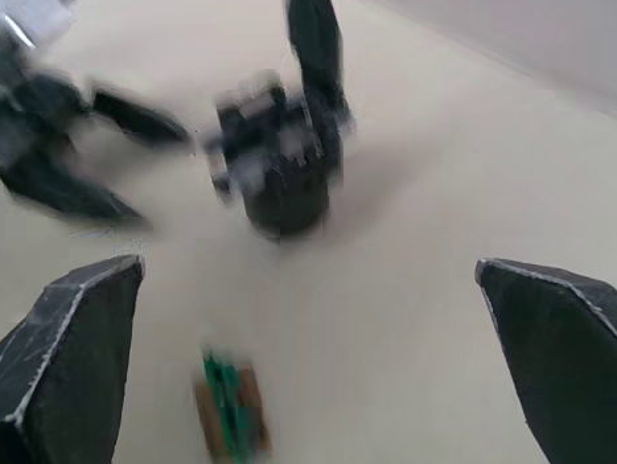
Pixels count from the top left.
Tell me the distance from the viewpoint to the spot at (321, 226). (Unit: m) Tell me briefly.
The spot at (321, 226) sits 0.271 m from the camera.
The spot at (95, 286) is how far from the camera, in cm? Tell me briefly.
The spot at (95, 286) lies at roughly 7.7 cm from the camera.
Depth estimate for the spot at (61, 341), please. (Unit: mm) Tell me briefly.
Looking through the camera, the spot at (61, 341) is about 65 mm away.
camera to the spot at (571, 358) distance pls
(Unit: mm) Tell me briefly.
The distance between the lens and the spot at (571, 358) is 77 mm.
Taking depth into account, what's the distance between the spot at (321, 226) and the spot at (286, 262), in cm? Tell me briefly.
Straight-line distance, the spot at (321, 226) to the spot at (286, 262): 2.8 cm.
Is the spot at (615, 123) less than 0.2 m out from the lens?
No
